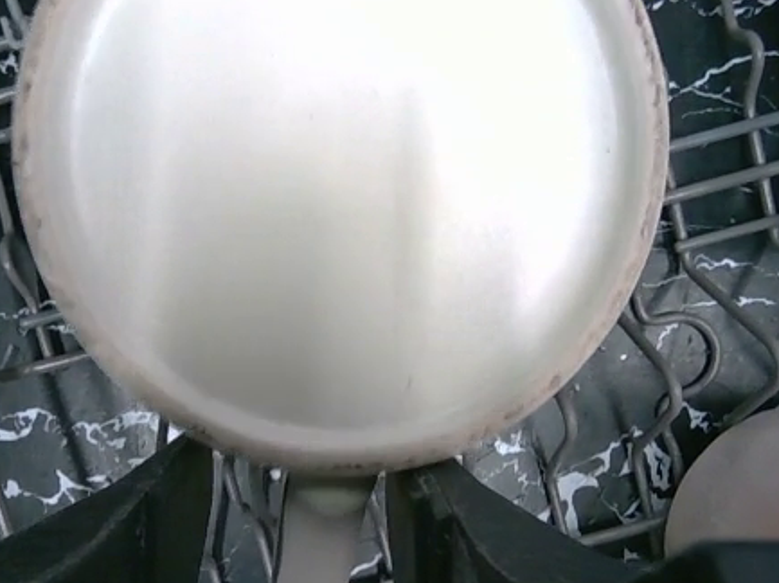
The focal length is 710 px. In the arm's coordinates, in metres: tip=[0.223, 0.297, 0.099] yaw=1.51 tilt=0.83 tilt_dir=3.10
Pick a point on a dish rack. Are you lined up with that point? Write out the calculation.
Dish rack: pixel (758, 308)
Spot straight below the gripper: (299, 440)
Error right in the picture ≈ 0.144 m
Error up in the picture ≈ 0.030 m
Picture right, in the arm's axes = (cos(yaw), sin(yaw)) = (cos(1.51), sin(1.51)) = (0.061, 0.998)
Picture up, in the arm's axes = (-sin(yaw), cos(yaw)) = (-0.998, 0.061)
Move = error right × picture right + error up × picture up = 0.144 × (0.061, 0.998) + 0.030 × (-0.998, 0.061) = (-0.021, 0.146) m
Target = tip + move = (0.223, 0.297) + (-0.021, 0.146) = (0.202, 0.443) m
Length of the move = √((-0.021)² + 0.146²) = 0.148 m
Lined up (within 0.02 m)? 0.148 ≥ 0.02, so no
